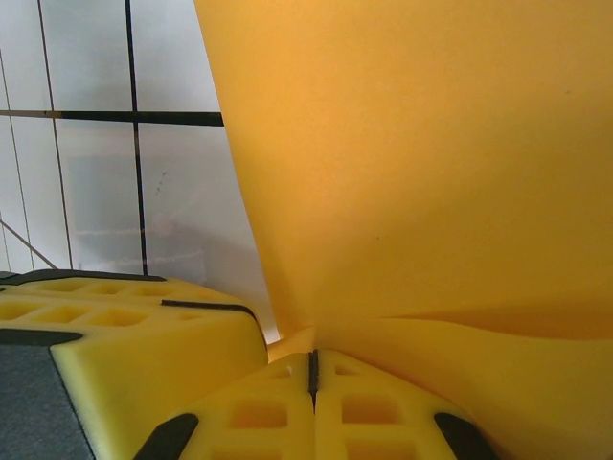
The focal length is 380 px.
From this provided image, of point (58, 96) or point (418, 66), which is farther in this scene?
point (58, 96)

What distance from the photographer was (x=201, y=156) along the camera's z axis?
0.380 feet

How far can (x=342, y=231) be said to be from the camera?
0.083 m

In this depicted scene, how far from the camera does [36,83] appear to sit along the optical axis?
0.216m

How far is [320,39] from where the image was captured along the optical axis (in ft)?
0.260

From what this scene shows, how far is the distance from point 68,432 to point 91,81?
15.1cm

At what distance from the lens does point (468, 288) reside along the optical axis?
0.217ft

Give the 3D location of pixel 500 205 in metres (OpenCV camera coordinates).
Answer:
(0.031, -0.005, 0.061)

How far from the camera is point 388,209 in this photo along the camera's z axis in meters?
0.075

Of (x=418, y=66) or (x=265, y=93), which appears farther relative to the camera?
(x=265, y=93)

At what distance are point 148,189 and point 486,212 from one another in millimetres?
121

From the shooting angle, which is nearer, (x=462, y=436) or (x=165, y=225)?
(x=462, y=436)

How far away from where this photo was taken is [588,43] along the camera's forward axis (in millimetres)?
50

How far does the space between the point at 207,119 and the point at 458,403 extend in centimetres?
9.6

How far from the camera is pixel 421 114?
0.221 feet

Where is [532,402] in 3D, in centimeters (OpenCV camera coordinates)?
(3.7, 2.7, 6.1)

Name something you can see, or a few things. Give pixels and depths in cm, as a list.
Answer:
- paper (412,144): 6.9 cm

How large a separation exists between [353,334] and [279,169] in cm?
4.3
